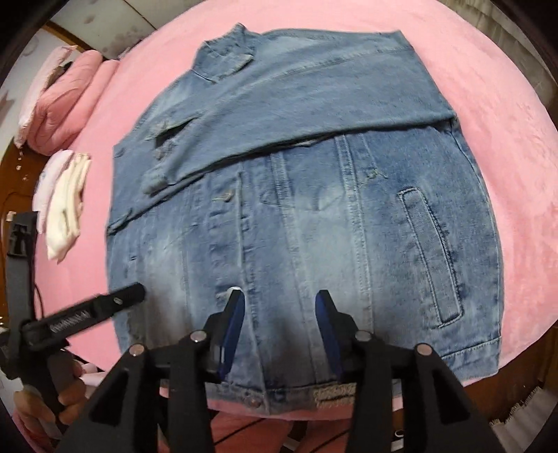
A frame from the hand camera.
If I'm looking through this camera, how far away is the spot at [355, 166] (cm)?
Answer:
About 19.8 cm from the camera.
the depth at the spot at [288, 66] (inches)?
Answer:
The camera is 9.9 in from the spot at [288, 66].
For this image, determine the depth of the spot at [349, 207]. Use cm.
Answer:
Somewhere near 19.3 cm.
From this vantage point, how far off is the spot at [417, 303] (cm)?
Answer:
Somewhere near 16.1 cm.
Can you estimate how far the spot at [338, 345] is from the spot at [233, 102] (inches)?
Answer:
Looks like 12.5 in.
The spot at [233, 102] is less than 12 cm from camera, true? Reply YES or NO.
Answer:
NO
